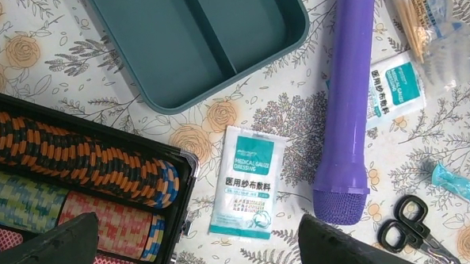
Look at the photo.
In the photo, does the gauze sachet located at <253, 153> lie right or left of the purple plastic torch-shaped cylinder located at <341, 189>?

left

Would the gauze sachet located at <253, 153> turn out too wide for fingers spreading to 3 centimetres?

Yes.

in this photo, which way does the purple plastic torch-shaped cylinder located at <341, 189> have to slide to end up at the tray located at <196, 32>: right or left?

left

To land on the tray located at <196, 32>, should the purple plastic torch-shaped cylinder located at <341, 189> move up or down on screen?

up

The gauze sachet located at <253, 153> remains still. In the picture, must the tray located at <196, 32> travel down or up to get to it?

down

